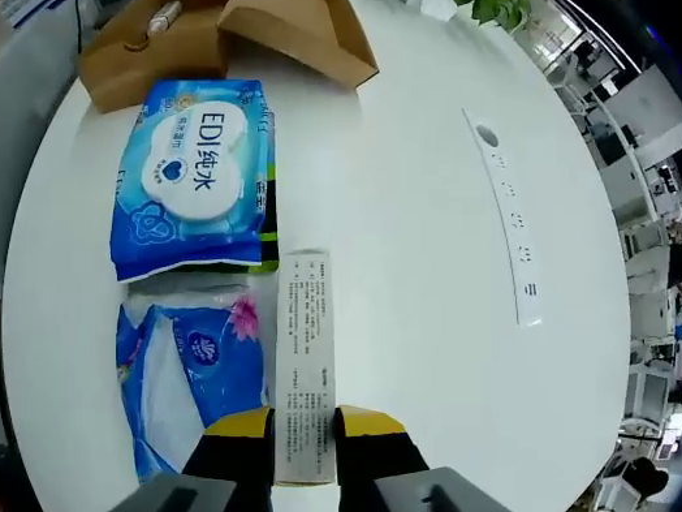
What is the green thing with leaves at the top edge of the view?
A plant
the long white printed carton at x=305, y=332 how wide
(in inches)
1.0 inches
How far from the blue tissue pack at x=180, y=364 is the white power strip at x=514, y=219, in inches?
14.1 inches
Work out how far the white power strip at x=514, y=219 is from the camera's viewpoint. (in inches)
9.8 inches
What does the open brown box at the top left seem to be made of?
It seems to be made of cardboard.
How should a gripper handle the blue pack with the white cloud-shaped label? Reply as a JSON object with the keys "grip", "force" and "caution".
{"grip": "close the fingers across the sides of the pack", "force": "gentle", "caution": "the soft packaging can deform or slip if squeezed hard"}
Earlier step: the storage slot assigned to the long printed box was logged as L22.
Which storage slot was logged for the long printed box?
The storage slot logged for the long printed box was L22.
